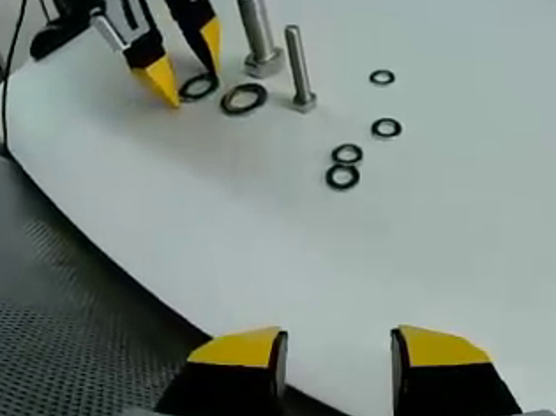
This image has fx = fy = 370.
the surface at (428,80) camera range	24.7 cm.
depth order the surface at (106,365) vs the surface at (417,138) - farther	The surface at (417,138).
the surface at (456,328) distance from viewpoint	14.7 cm.
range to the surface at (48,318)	19.2 cm.
